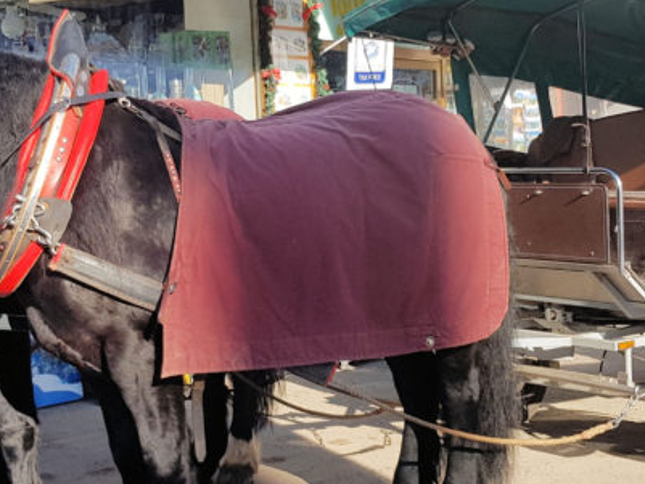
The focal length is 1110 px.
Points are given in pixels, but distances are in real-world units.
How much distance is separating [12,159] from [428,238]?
4.67 feet

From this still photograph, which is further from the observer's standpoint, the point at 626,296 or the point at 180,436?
the point at 626,296

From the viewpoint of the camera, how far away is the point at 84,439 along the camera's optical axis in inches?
256

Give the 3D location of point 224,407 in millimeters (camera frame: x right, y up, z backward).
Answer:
(-474, -799, -5414)

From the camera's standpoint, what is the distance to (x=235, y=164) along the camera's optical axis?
3.64 metres

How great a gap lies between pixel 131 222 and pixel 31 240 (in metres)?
0.32

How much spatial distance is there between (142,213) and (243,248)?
343 mm

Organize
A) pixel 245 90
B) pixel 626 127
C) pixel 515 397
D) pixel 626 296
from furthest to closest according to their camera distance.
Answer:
pixel 245 90 → pixel 626 127 → pixel 626 296 → pixel 515 397

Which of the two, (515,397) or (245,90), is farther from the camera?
(245,90)

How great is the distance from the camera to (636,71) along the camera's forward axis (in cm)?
696

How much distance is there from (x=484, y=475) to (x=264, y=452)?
195 centimetres

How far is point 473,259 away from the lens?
3975 mm

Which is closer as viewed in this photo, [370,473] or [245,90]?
[370,473]

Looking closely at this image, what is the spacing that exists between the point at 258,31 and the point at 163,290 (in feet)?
20.8

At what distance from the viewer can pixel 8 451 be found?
13.9ft

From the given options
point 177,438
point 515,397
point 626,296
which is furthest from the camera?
point 626,296

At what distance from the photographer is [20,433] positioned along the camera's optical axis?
424 cm

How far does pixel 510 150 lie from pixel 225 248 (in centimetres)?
353

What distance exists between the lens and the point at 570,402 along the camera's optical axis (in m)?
7.11

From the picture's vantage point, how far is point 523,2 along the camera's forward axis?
6068mm

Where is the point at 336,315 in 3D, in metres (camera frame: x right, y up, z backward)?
(0.05, -0.25, -3.74)

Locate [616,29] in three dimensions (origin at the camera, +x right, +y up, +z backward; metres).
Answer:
(1.73, 1.24, -6.45)

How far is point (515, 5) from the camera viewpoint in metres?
6.16
